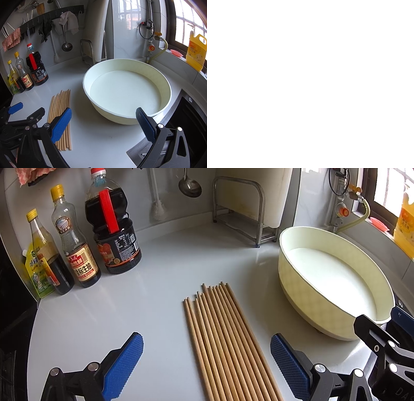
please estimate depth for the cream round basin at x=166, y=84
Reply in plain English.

The estimated depth of the cream round basin at x=166, y=84 from the camera is 211 millimetres.

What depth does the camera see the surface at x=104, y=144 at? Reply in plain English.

The camera sees the surface at x=104, y=144 at a depth of 165 millimetres.

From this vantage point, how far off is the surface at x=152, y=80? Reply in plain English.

The distance between the lens and the surface at x=152, y=80 is 304 millimetres.

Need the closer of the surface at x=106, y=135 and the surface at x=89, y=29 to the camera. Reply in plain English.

Of the surface at x=106, y=135 and the surface at x=89, y=29, the one in front from the camera's view is the surface at x=106, y=135.

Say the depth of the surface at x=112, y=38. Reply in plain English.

The camera's distance to the surface at x=112, y=38 comes out to 321 millimetres.

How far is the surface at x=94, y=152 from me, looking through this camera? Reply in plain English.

The surface at x=94, y=152 is at a depth of 149 millimetres.

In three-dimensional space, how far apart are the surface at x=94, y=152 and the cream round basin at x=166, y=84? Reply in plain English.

A straight line from the surface at x=94, y=152 to the cream round basin at x=166, y=84 would be 302 millimetres long.

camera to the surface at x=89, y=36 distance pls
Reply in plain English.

The surface at x=89, y=36 lies at roughly 342 millimetres from the camera.

